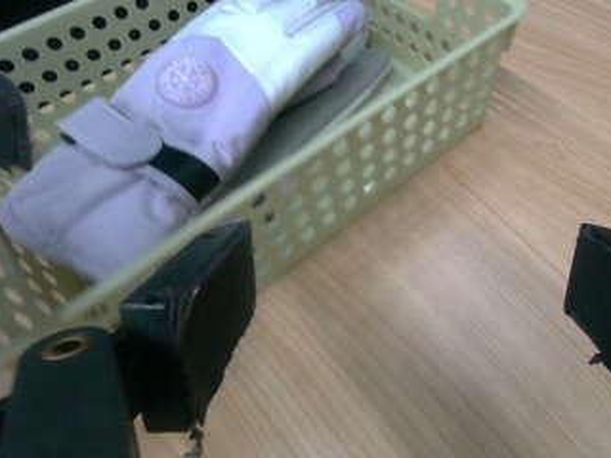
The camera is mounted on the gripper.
[request] If this photo were placed immediately to the left of another photo, would the round embossed badge be closer to the join than to this photo's outer edge?
[reply] no
[request] Is more or less of the pale green perforated basket at (73,52) found on the photo's right half than on its left half?
[reply] less
